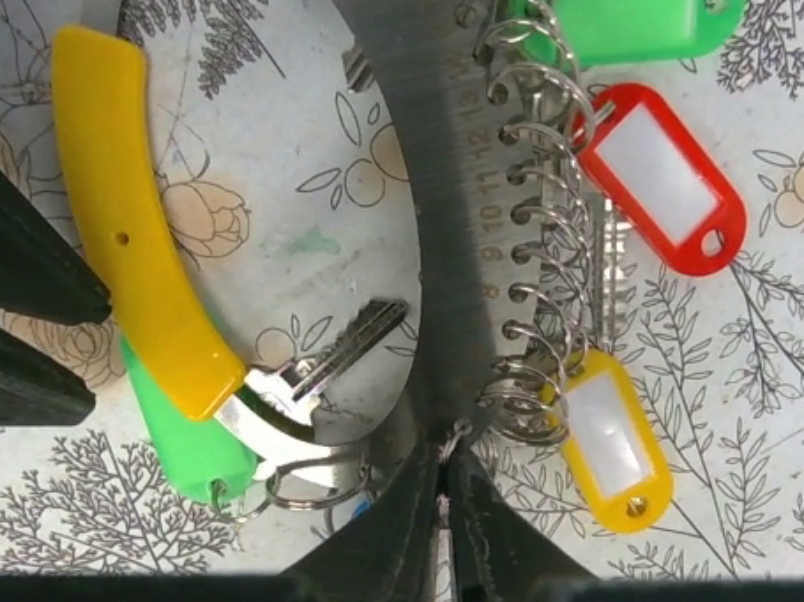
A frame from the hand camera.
When a scanner sweeps this picture from top to bottom, does it reach the red tag at (645, 161) later than the green key at (635, 2)?
Answer: Yes
If you stood beside the camera facing the same way as the lens, which side is the red tag at (645, 161) on, right or left?
Answer: Right
